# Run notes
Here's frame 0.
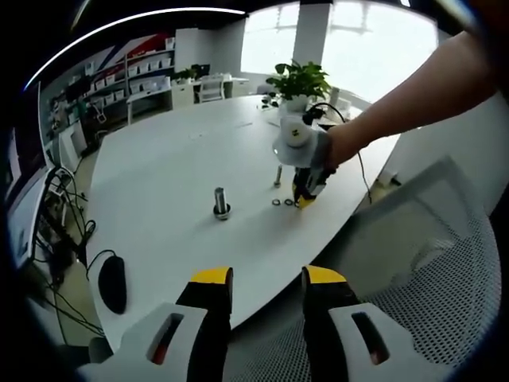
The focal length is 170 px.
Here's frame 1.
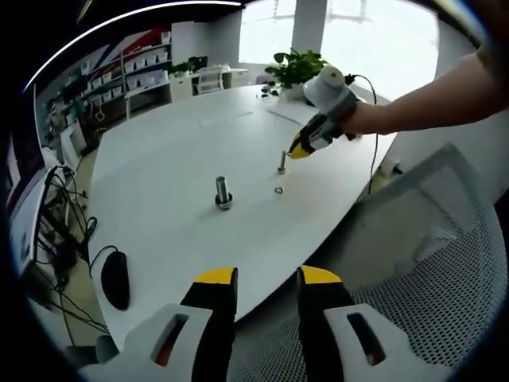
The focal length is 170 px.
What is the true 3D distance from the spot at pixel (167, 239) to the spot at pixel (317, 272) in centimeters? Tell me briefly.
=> ~27.7 cm
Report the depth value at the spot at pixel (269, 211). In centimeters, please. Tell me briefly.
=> 33.3 cm from the camera.
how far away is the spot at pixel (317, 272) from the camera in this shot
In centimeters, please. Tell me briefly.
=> 9.4 cm.
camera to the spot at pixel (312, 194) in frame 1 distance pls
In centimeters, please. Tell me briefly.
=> Approximately 37.3 cm.
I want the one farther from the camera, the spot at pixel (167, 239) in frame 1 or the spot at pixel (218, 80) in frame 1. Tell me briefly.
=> The spot at pixel (218, 80) in frame 1 is further.
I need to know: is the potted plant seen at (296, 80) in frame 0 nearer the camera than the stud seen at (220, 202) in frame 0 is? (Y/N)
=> N.
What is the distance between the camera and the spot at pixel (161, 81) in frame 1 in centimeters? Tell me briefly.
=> It's roughly 208.0 cm from the lens.
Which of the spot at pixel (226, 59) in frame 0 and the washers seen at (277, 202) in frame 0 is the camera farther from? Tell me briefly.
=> The spot at pixel (226, 59) in frame 0.
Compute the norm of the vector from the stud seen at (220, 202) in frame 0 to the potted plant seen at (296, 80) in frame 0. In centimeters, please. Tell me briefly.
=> 94.5 cm or so.
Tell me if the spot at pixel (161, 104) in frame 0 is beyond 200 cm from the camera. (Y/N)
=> Y.
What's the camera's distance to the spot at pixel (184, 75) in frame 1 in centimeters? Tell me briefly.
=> Estimated at 233.3 cm.
